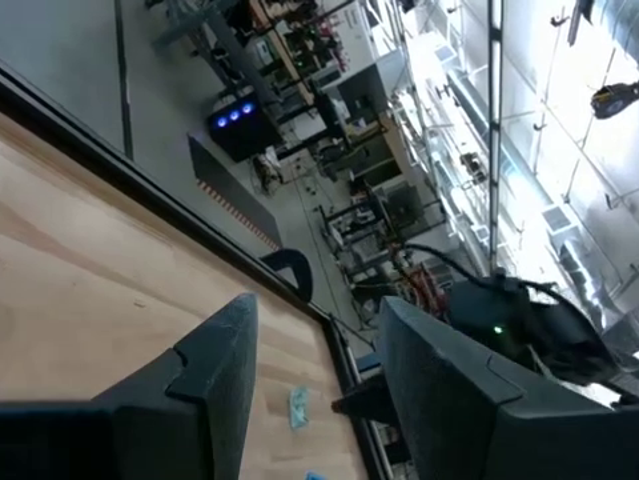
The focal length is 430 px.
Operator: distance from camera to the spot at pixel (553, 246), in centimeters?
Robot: Roughly 428 cm from the viewpoint.
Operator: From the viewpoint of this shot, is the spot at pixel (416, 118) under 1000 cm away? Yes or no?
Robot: yes
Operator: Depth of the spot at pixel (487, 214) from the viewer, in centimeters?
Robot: 447 cm from the camera.
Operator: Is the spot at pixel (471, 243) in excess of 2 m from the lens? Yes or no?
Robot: yes
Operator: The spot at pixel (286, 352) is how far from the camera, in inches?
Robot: It's roughly 23 in from the lens.
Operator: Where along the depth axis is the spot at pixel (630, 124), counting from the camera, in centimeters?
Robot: About 324 cm from the camera.
